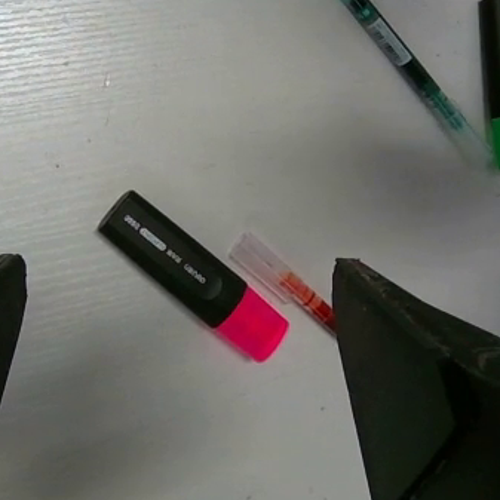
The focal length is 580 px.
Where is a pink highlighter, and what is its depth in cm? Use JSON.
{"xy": [186, 269], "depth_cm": 26.6}
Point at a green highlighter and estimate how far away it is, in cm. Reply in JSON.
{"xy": [499, 12], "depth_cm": 34.2}
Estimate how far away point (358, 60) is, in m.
0.315
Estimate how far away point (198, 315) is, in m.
0.276
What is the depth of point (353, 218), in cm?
31.8
